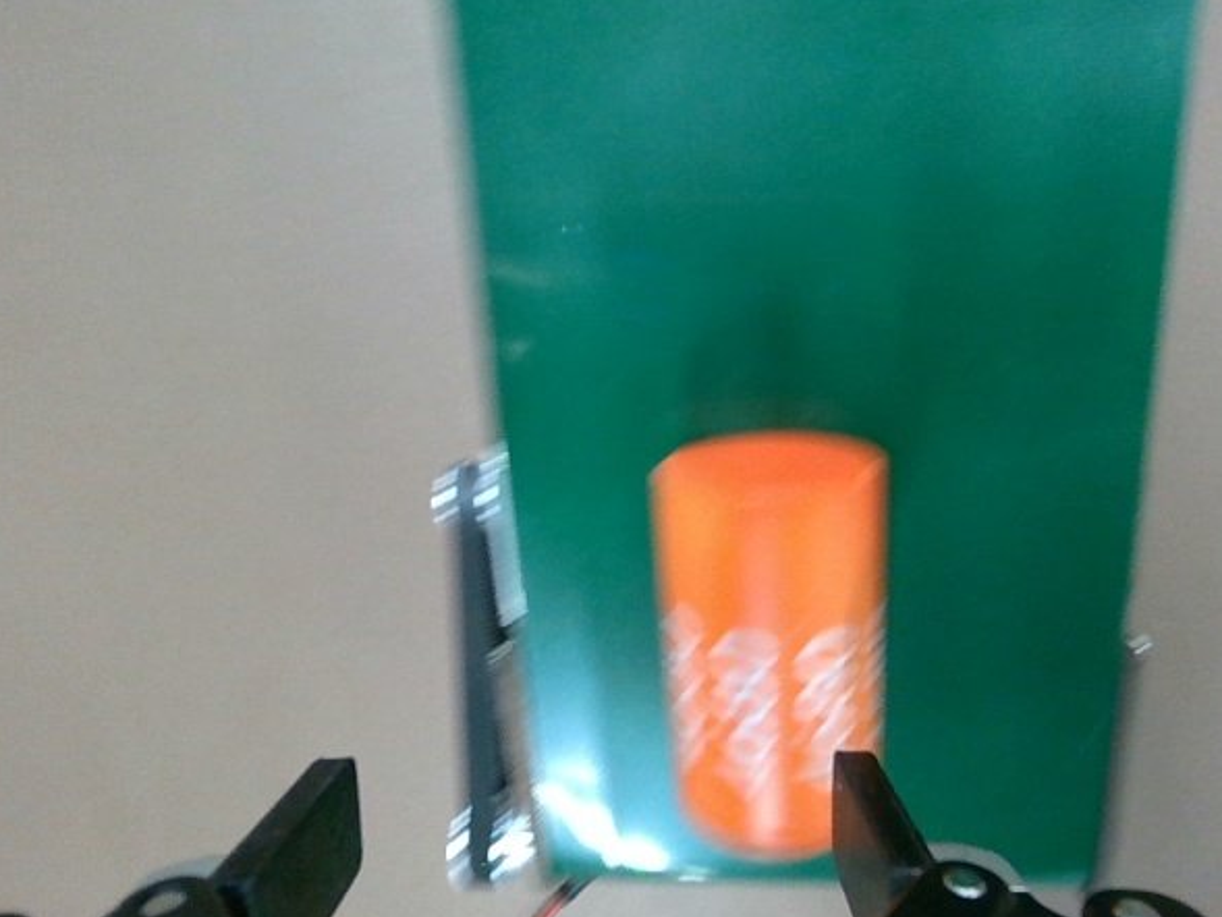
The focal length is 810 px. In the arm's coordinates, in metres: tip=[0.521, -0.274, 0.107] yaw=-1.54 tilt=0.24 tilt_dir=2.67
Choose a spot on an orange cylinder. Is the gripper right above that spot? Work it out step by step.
Orange cylinder: at (768, 637)
Spot straight below the gripper: (631, 663)
Gap right in the picture: about 0.034 m
Gap up in the picture: about 0.026 m
Picture right, in the arm's axes = (cos(yaw), sin(yaw)) = (cos(-1.54), sin(-1.54)) = (0.031, -1.000)
Picture up, in the arm's axes = (-sin(yaw), cos(yaw)) = (1.000, 0.031)
Move = gap right * picture right + gap up * picture up = 0.034 * (0.031, -1.000) + 0.026 * (1.000, 0.031) = (0.027, -0.033) m
New position = tip + move = (0.521, -0.274) + (0.027, -0.033) = (0.548, -0.307) m
Distance to move = sqrt(0.027^2 + (-0.033)^2) = 0.043 m
Lined up (within 0.02 m)? 0.043 >= 0.02, so no
